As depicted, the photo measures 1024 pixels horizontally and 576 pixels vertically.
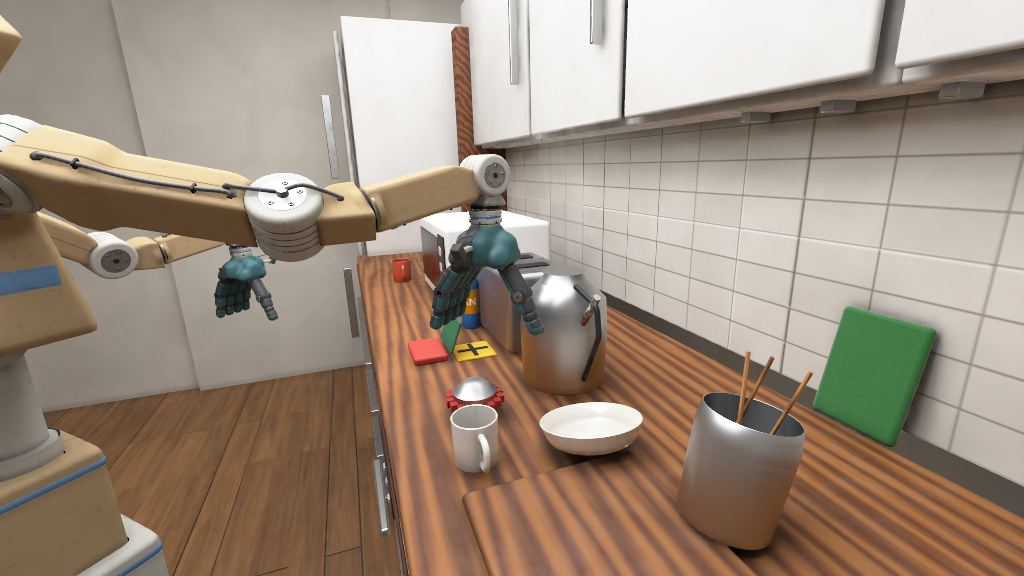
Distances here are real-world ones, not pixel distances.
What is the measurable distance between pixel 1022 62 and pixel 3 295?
1.38 meters

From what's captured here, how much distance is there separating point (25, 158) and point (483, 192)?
59.8cm

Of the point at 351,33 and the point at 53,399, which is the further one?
the point at 53,399

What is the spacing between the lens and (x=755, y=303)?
43.44 inches

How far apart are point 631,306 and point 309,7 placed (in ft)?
8.63

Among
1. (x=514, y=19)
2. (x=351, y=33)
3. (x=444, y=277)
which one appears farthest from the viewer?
(x=351, y=33)

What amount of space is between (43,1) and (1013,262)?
3952 mm

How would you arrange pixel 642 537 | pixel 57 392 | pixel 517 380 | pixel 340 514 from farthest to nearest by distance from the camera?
pixel 57 392 → pixel 340 514 → pixel 517 380 → pixel 642 537

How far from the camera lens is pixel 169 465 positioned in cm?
229.2

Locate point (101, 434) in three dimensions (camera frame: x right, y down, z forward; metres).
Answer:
(-2.327, 0.830, 2.587)

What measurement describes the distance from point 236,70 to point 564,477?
3092 mm

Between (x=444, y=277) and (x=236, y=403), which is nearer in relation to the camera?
(x=444, y=277)

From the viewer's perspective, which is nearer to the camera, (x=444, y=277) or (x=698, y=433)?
(x=698, y=433)

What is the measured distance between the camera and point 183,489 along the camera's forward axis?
2.11m

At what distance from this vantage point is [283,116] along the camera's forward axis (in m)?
2.86

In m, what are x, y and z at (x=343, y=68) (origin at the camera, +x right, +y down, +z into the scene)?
(-1.075, -1.400, 2.912)

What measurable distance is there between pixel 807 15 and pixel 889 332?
0.55 meters

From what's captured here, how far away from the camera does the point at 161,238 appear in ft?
4.02

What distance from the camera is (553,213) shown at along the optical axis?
212.6 cm

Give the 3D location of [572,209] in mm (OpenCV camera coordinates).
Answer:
(257, -334, 1942)

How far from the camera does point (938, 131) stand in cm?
72.9

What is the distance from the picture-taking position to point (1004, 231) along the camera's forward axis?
0.67 meters

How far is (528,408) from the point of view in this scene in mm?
961
